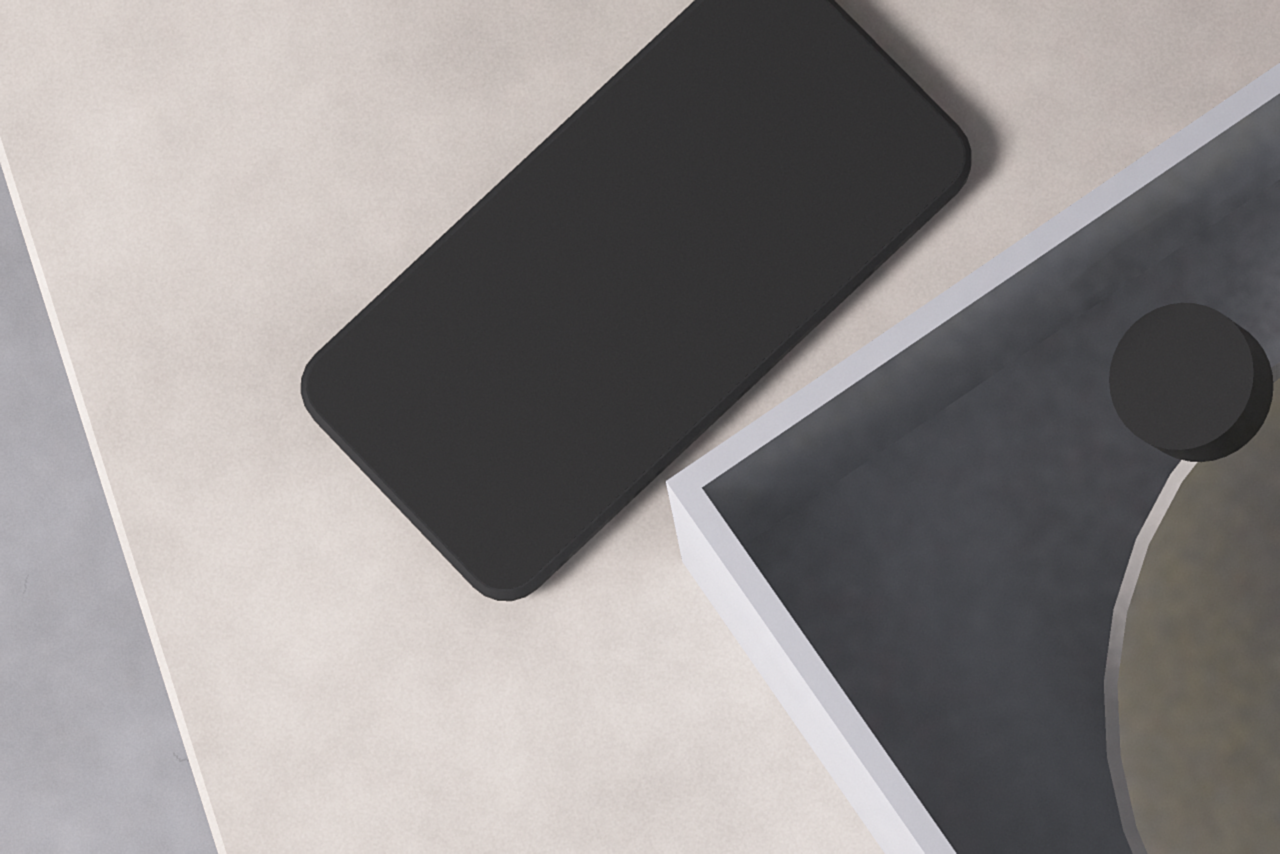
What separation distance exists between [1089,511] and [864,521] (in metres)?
0.052

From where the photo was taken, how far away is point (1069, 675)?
4.033 ft

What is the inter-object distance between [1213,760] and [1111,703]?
0.052 m

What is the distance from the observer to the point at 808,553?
123.6 cm

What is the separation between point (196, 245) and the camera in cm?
125.7

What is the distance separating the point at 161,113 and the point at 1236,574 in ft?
0.912

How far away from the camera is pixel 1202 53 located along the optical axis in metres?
1.256

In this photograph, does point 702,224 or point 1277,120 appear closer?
point 1277,120

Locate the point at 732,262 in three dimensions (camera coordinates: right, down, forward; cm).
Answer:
(2.2, -3.9, 124.3)

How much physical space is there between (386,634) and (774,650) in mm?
133

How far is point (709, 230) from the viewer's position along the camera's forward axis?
1.245 meters

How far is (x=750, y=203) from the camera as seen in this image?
49.04 inches

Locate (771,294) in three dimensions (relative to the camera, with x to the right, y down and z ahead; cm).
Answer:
(3.1, -3.1, 124.2)

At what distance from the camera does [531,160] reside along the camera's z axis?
1.249 meters

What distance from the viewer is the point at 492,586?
48.53 inches

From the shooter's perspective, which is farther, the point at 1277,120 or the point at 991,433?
the point at 991,433
